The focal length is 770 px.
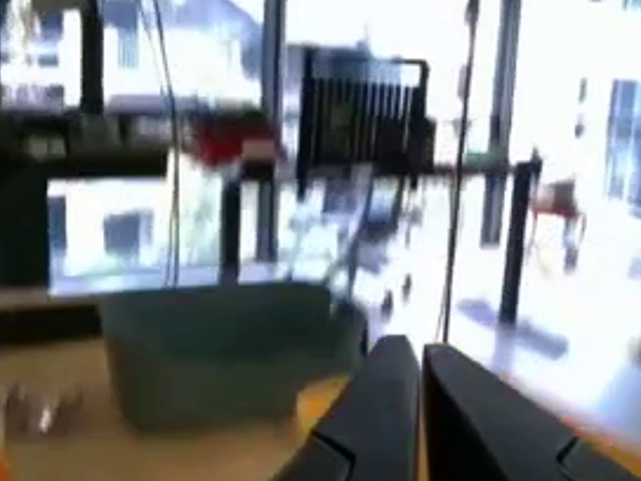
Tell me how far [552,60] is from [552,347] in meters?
2.096

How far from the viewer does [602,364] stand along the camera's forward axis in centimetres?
307.1

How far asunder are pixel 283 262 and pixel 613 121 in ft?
8.162

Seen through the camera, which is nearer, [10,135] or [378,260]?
[10,135]

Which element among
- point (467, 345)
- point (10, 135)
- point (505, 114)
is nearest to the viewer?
point (10, 135)

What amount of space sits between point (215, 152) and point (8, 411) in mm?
2174

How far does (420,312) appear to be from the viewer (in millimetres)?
3633

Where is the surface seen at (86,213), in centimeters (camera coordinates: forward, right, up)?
(346.2, -103.7, 12.1)

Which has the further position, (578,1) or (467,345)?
(578,1)

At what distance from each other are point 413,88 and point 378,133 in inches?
7.79

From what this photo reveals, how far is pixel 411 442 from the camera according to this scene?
72mm

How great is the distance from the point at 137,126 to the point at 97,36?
0.342 meters

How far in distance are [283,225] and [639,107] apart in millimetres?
2665

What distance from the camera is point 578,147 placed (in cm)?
478.6

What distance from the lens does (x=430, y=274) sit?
4.023 m

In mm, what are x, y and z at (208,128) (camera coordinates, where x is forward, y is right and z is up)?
(2747, -394, 398)

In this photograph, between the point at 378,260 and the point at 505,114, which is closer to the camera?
the point at 378,260

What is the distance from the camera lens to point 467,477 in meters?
0.076

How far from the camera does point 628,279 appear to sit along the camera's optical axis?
432.2 cm

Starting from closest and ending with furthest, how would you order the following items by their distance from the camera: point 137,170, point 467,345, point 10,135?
point 10,135
point 137,170
point 467,345

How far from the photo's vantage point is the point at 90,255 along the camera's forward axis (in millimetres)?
3507

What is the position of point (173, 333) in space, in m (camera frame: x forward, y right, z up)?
(0.682, -0.128, -0.082)

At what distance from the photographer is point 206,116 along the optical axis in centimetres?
277.7
